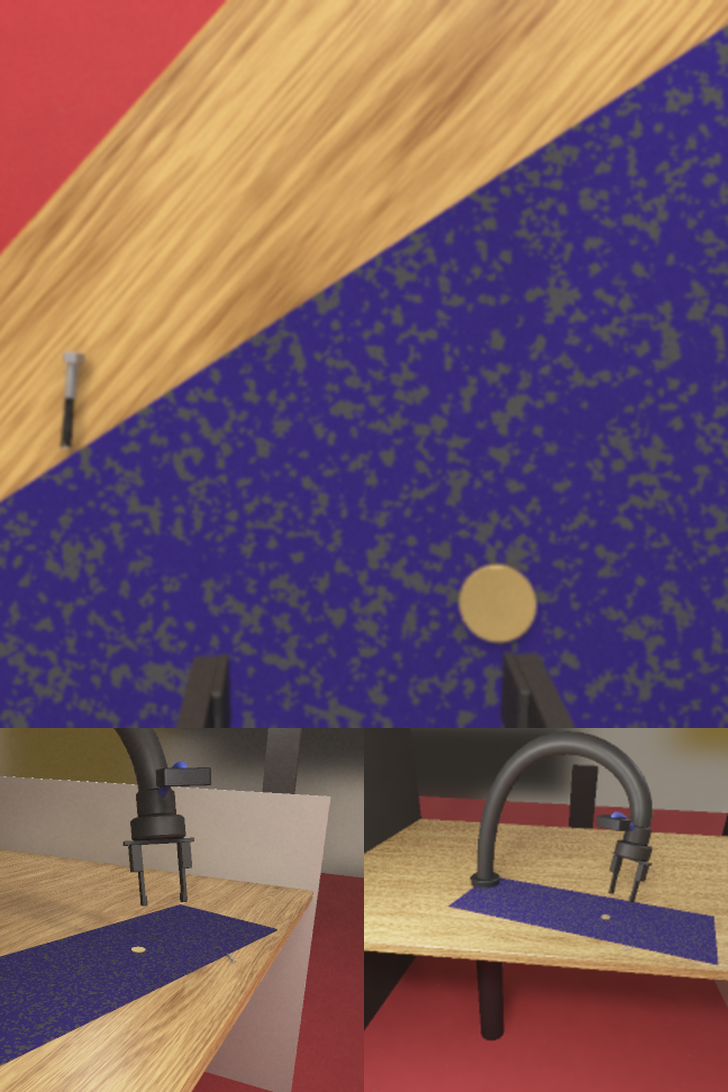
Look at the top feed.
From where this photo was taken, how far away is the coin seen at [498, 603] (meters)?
About 0.247 m.
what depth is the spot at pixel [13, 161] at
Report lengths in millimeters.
About 900 mm.
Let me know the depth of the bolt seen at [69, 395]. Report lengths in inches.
About 9.8 in.
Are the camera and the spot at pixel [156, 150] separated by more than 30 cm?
No.
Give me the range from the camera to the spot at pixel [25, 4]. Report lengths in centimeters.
About 90.8 cm.
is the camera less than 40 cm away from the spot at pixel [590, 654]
Yes.
